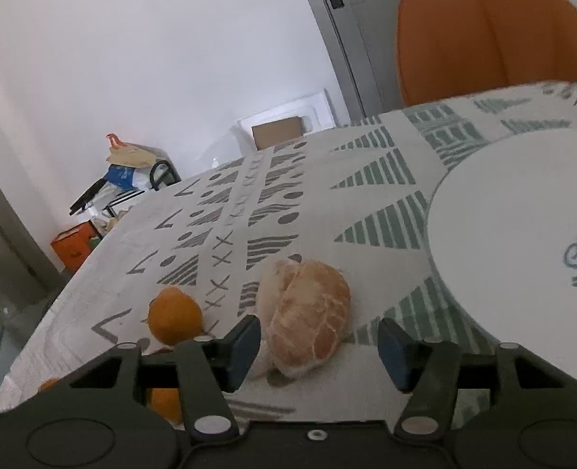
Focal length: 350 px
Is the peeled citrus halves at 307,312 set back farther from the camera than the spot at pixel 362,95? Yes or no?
no

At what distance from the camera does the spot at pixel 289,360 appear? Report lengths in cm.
17.2

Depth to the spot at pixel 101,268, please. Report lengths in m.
0.406

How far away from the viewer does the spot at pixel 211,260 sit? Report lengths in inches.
11.8

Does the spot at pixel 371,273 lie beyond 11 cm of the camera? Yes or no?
yes

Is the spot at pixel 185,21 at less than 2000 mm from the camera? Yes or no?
yes

